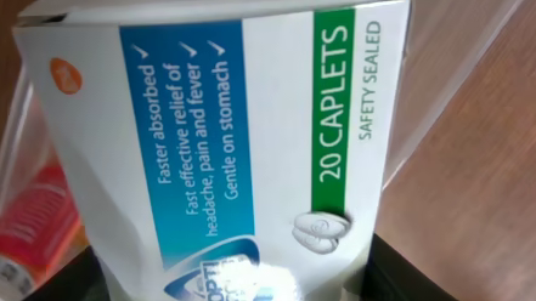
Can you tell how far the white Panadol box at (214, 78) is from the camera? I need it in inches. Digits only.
2.1
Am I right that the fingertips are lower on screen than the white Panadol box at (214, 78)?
yes
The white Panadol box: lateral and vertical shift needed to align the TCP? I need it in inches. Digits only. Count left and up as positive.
[0.1, 2.0]
